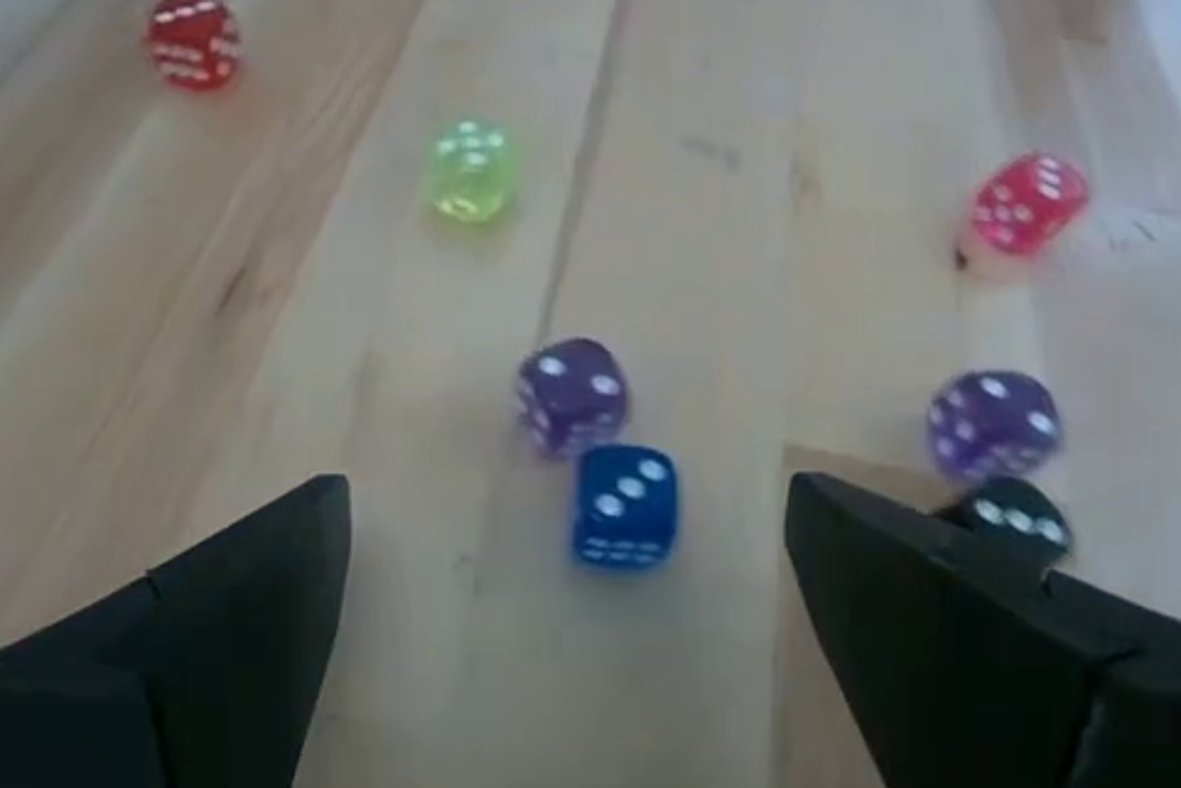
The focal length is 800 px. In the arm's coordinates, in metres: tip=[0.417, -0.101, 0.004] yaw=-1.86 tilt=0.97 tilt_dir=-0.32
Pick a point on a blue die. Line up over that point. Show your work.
Blue die: pixel (624, 509)
Spot straight below the gripper: (581, 507)
Gap right in the image ≈ 0.006 m
Gap up in the image ≈ -0.001 m
Image right, in the arm's axes = (cos(yaw), sin(yaw)) = (cos(-1.86), sin(-1.86)) = (-0.285, -0.958)
Image up, in the arm's axes = (-sin(yaw), cos(yaw)) = (0.958, -0.285)
Move = gap right * image right + gap up * image up = 0.006 * (-0.285, -0.958) + (-0.001) * (0.958, -0.285) = (-0.003, -0.005) m
Target = tip + move = (0.417, -0.101) + (-0.003, -0.005) = (0.414, -0.106) m
Distance to move = sqrt((-0.003)^2 + (-0.005)^2) = 0.006 m
Lined up before the move (within 0.02 m)? 0.006 < 0.02, so yes
